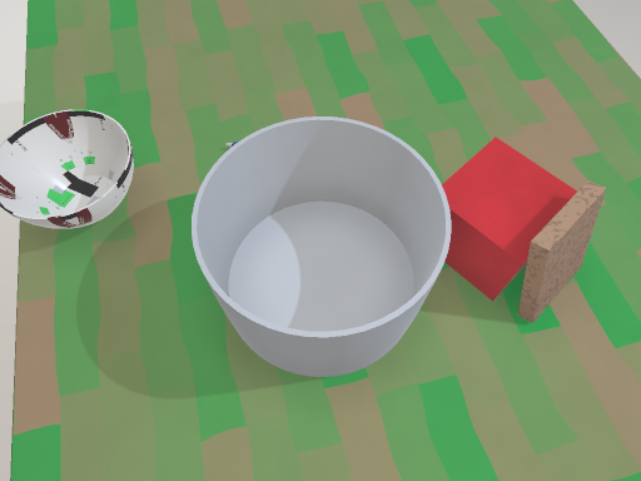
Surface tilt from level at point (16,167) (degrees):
67
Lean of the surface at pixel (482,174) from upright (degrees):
90
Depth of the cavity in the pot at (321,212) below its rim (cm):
11.4
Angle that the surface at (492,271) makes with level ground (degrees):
90
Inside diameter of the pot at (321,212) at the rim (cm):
18.0
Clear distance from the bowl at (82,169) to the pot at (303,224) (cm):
9.9
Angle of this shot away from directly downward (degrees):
29
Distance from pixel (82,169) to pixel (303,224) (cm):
24.3
